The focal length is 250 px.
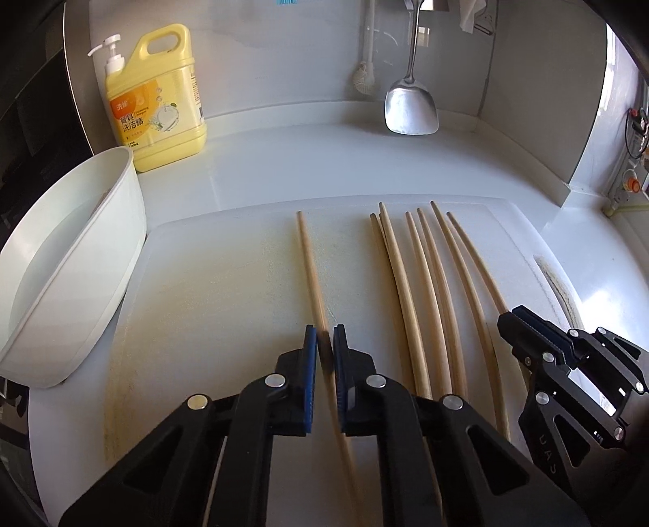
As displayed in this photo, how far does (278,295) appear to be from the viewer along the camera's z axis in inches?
5.85

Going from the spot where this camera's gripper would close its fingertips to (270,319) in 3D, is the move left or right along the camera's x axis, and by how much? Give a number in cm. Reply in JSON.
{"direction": "left", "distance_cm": 3.1}

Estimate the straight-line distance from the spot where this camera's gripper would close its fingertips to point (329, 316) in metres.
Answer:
0.013

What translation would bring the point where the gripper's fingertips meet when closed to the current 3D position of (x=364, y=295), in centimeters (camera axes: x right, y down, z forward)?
(2.4, -2.0, 1.8)

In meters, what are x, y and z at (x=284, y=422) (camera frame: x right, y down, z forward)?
(-0.012, 0.045, 0.064)

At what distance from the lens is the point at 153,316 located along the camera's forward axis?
0.137 meters

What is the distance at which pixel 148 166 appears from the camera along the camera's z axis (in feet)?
0.940

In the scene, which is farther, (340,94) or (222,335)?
(340,94)

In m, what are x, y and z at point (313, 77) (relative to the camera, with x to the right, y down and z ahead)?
(-0.018, -0.319, 0.317)

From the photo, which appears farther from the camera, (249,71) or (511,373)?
(249,71)

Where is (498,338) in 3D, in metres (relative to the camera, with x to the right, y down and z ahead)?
(0.110, 0.043, 0.125)

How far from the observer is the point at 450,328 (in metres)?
0.128

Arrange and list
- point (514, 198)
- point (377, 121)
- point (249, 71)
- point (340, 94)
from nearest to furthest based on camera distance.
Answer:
point (514, 198) → point (249, 71) → point (340, 94) → point (377, 121)

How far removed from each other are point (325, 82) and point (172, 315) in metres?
0.406

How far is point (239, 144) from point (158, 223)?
0.184 metres

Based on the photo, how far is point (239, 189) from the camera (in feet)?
0.777

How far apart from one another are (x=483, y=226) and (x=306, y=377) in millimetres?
204

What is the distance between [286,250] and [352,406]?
4.77 inches

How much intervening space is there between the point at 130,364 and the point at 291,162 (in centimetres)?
25.9

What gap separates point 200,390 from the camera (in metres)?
0.111

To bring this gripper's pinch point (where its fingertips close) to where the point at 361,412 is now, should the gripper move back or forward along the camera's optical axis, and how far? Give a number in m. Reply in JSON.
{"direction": "back", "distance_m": 0.062}

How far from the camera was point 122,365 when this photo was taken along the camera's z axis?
113mm

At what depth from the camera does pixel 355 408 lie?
70 mm

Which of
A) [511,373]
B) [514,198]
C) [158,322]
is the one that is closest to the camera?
[511,373]

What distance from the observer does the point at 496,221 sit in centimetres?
20.1

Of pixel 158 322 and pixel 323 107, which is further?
pixel 323 107

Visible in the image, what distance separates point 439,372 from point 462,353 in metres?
0.019
